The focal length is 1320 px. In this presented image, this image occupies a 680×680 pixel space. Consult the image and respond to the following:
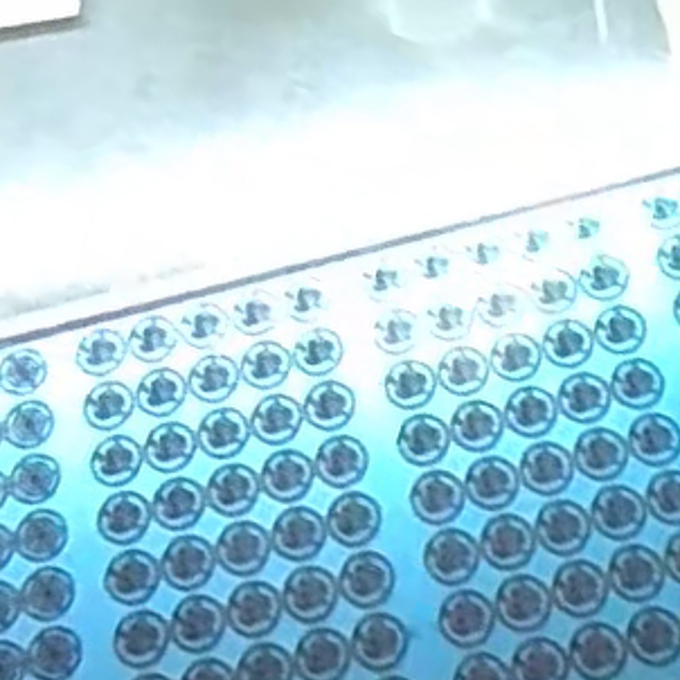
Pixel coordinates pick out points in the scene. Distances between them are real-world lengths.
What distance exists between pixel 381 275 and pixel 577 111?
9.8 cm

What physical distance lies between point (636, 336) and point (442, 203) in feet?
0.284

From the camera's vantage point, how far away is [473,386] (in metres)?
0.442

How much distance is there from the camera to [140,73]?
20.06 inches

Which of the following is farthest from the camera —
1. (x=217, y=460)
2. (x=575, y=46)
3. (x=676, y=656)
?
(x=575, y=46)

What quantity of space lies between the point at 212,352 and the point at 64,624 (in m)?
0.101

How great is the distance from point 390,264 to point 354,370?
0.132 ft

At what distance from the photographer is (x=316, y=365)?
0.455 meters

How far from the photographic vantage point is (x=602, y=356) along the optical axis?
0.438 m

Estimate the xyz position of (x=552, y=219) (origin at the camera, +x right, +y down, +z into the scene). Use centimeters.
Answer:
(7.5, -4.3, 46.0)

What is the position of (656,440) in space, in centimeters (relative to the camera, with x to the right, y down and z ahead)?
(10.3, 3.3, 42.5)

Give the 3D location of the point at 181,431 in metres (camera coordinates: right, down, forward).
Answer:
(-0.053, 0.031, 0.455)

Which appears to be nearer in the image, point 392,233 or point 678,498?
point 678,498

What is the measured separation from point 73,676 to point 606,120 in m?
0.264

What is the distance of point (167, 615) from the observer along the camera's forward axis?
43.3cm

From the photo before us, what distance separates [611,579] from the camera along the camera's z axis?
41.2cm

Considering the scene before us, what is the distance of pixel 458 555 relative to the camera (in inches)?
16.64

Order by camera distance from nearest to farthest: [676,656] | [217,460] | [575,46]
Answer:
[676,656]
[217,460]
[575,46]

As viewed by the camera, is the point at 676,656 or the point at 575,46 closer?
the point at 676,656

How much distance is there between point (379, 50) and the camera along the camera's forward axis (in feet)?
1.664

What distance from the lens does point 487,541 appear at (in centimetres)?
42.3

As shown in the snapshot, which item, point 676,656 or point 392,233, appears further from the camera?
point 392,233

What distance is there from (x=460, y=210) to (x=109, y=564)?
170 millimetres
